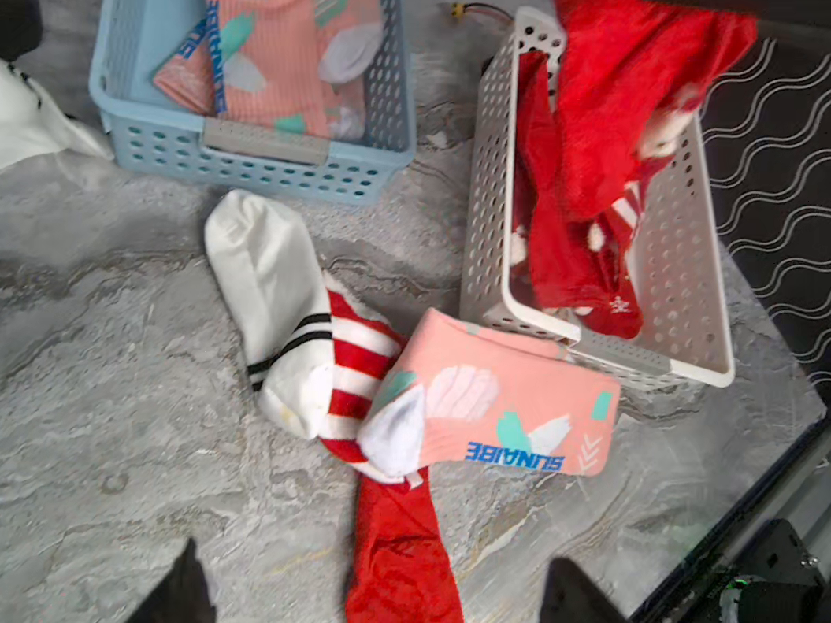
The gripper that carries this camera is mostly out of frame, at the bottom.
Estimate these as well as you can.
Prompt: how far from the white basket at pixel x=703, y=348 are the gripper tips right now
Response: 42.7 centimeters

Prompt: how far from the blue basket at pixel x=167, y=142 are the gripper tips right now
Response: 32.4 centimeters

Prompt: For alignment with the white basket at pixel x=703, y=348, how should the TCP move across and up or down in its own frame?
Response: right: 26.4 centimeters; down: 14.4 centimeters

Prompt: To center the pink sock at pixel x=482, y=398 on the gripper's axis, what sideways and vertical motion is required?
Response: right: 6.9 centimeters; down: 13.0 centimeters

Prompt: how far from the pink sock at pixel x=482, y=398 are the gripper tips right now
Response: 26.8 centimeters

